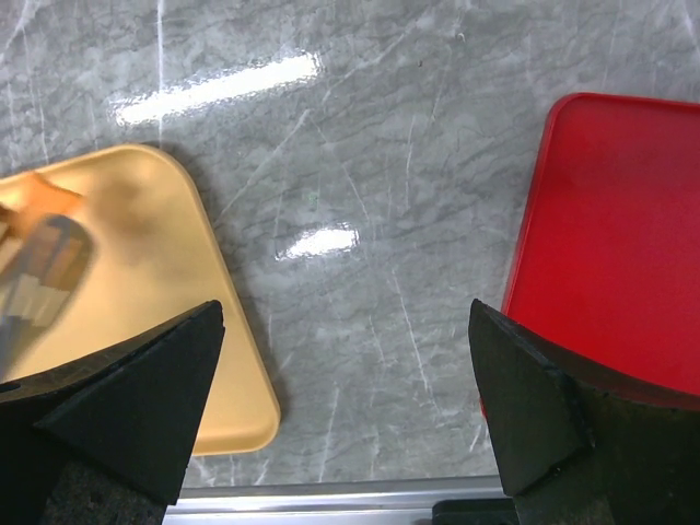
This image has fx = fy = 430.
the surface at (667, 69) vs the yellow tray @ (142, 273) farther - The yellow tray @ (142, 273)
closer to camera (the surface at (475, 50) vs the surface at (586, 315)) - The surface at (475, 50)
the red lid @ (613, 241) depth - 229 mm
the surface at (451, 343) vs the surface at (349, 86) nearer - The surface at (349, 86)
the surface at (24, 106) depth - 250 mm
